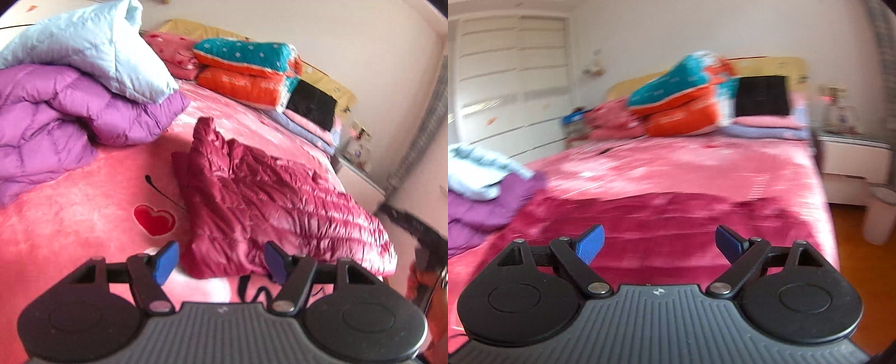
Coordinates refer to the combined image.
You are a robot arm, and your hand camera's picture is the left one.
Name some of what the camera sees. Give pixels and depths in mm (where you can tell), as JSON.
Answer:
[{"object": "black cord", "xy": [162, 193]}, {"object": "purple quilt", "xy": [70, 112], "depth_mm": 177}, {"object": "shiny maroon puffer jacket", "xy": [252, 196], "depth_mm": 268}, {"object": "pink bed cover", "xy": [70, 224], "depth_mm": 174}]

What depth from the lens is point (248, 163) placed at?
343mm

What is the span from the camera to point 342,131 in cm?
152.1

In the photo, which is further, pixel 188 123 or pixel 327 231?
pixel 188 123

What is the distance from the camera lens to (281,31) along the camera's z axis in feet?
4.223

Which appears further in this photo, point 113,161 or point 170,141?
point 170,141

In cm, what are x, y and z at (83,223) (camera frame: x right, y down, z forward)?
(-14.6, 2.8, 18.4)

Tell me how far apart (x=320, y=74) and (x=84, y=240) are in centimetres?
181.3

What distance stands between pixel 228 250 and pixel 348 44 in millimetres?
1950

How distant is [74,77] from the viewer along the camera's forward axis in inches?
6.78

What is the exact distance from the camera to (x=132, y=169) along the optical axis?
0.293 meters

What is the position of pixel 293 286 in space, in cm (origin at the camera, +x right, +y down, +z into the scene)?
(2.7, 3.4, 7.2)

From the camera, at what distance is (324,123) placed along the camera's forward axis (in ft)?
3.871

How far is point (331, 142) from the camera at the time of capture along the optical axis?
3.965ft

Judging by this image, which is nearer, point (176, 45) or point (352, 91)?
point (176, 45)

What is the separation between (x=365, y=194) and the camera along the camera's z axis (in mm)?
1300

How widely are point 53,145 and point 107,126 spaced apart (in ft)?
0.250

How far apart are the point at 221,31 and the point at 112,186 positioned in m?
1.820
